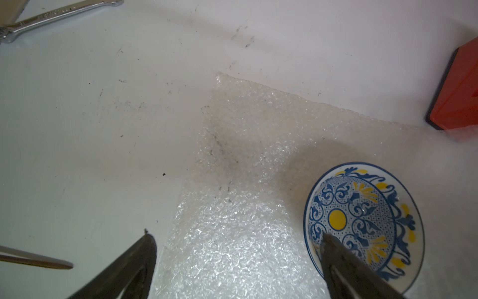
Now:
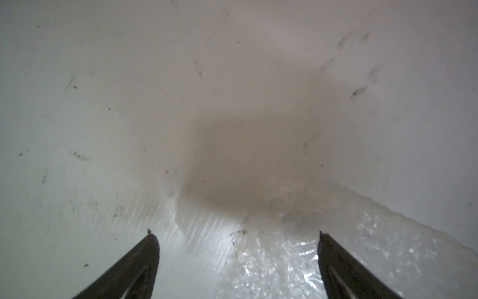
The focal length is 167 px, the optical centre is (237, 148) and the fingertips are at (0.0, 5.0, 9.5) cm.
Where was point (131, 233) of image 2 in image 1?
[149, 115]
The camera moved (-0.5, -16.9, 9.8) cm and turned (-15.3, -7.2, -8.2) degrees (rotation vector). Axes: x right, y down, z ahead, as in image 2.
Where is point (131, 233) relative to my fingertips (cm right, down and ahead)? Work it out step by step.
In image 1: (149, 115)
Lens distortion: small
With the camera's turn undone = (149, 115) rotated by (15.3, 7.2, 8.2) degrees = (176, 57)
Disparity in y = 57 − 233 = -176 px
Pixels from centre = 57 − 148 = -91 px
Depth = (focal length × move down − pixels from centre × move ahead) / disparity = (167 × (-16.9) − (-91) × 9.8) / (-176) = (-2822.3 − (-891.8)) / (-176) = -1930.5 / (-176) = 11.0 cm
Right of the camera ≈ -7.0 cm
Down from the camera ≈ 5.2 cm
Offset = (right, down, depth) − fingertips = (-7.0, 5.2, 11.0) − (0.0, 5.0, 9.5) = (-7.0, 0.2, 1.5) cm
Is that point where the fingertips would close? no
